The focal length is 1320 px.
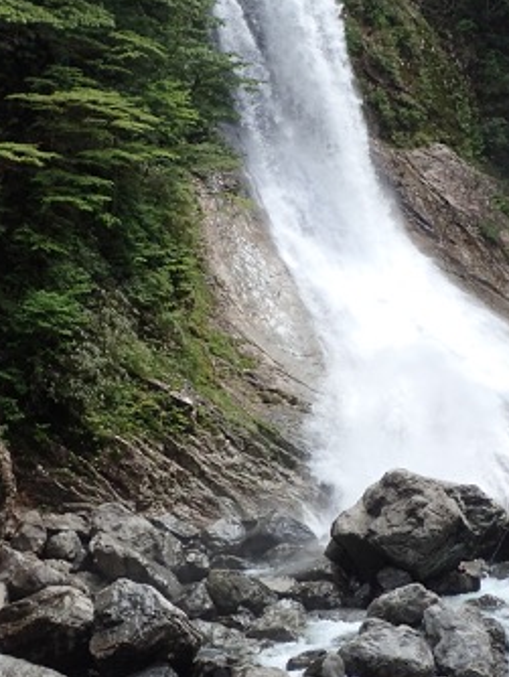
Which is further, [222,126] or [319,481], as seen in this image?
[222,126]

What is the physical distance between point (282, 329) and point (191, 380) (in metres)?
3.53

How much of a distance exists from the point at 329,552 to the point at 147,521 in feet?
7.62

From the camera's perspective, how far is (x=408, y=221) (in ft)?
93.0

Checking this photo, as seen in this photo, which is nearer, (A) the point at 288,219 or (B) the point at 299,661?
(B) the point at 299,661

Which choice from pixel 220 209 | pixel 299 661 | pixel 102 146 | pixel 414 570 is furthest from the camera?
pixel 220 209

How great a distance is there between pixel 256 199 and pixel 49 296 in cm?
938

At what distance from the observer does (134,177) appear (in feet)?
66.6

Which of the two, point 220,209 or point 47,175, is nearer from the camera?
point 47,175

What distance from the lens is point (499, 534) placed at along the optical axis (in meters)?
17.3

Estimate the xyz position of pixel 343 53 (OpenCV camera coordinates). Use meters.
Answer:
(2.08, -6.65, 30.40)

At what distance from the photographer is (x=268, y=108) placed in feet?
92.4

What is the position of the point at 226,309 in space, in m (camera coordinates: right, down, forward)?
(-0.48, -0.51, 22.71)

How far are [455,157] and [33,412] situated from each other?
17.0m

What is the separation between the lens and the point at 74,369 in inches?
713

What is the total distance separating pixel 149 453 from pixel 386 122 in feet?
47.3

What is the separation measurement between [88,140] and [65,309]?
9.38ft

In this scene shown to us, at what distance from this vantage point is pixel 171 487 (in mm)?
18200

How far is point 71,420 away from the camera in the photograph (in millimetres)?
17789

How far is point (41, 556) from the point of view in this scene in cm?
1508

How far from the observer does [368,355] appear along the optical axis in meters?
23.2

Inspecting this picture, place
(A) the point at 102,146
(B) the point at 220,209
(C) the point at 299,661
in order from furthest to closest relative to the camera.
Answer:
(B) the point at 220,209, (A) the point at 102,146, (C) the point at 299,661

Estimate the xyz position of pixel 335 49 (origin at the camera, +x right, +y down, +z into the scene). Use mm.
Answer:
(1879, -6722, 30304)
